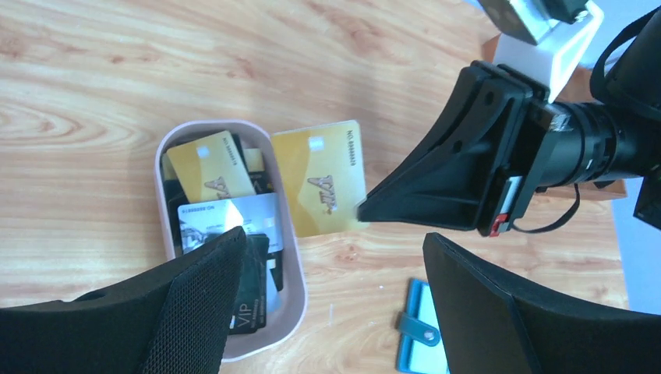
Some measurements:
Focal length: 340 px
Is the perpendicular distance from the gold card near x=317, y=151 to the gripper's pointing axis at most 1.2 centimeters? no
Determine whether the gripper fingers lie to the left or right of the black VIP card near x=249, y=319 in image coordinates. right
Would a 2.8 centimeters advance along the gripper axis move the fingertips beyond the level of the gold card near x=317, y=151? no
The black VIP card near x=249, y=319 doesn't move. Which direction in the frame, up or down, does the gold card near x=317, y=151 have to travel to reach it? down
